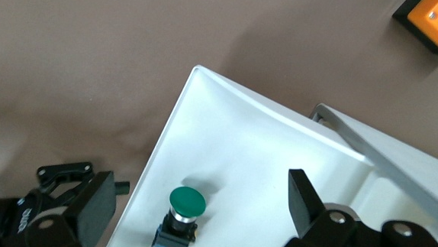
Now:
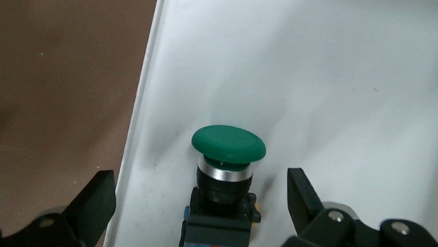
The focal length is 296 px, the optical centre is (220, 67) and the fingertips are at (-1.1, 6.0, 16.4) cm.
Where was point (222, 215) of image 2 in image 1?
[176, 235]
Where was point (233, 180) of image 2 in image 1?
[184, 221]
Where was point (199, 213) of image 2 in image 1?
[165, 231]
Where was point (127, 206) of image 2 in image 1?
[125, 221]
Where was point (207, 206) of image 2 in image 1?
[170, 229]
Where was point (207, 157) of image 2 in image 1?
[174, 208]
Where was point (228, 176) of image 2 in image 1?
[183, 219]
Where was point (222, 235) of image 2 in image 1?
[174, 244]
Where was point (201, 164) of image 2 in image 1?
[171, 209]
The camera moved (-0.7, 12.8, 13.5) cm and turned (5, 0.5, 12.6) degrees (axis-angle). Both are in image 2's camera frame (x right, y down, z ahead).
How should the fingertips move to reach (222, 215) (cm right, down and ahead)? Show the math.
Match in image 1: (176, 235)
Lens distortion: small
Without the rotation = (176, 235) rotated by (-5, -0.5, -12.6) degrees = (214, 277)
Parallax in y = 277 - 215 = 62 px
Pixels from centre = 277 - 67 = 210 px
Depth = (focal length * move down - pixels from centre * move ahead) / parallax = (296 * 12.8 - 210 * 13.5) / 62 = (3788.8 - 2835) / 62 = 953.8 / 62 = 15.4 cm
Right of the camera = (x - centre x) * depth / focal length = (222 - 220) * 15.4 / 296 = 0.1 cm
Down from the camera = (y - centre y) * depth / focal length = (215 - 67) * 15.4 / 296 = 7.7 cm
From the fingertips = (right, down, depth) - fingertips = (0.1, 7.7, 15.4) - (-1.1, 6.0, 16.4) = (1.2, 1.7, -1.0) cm
If I closed now, would that point be between the fingertips? maybe
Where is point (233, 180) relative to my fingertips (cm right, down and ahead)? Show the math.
Match in image 1: (184, 221)
Lens distortion: small
Without the rotation = (184, 221) rotated by (-5, -0.5, -12.6) degrees = (219, 260)
Parallax in y = 260 - 180 = 80 px
Pixels from centre = 260 - 67 = 193 px
Depth = (focal length * move down - pixels from centre * move ahead) / parallax = (296 * 12.8 - 193 * 13.5) / 80 = (3788.8 - 2605.5) / 80 = 1183.3 / 80 = 14.8 cm
Right of the camera = (x - centre x) * depth / focal length = (233 - 220) * 14.8 / 296 = 0.7 cm
Down from the camera = (y - centre y) * depth / focal length = (180 - 67) * 14.8 / 296 = 5.7 cm
From the fingertips = (right, down, depth) - fingertips = (0.7, 5.7, 14.8) - (-1.1, 6.0, 16.4) = (1.8, -0.3, -1.6) cm
If I closed now, would that point be between the fingertips? yes
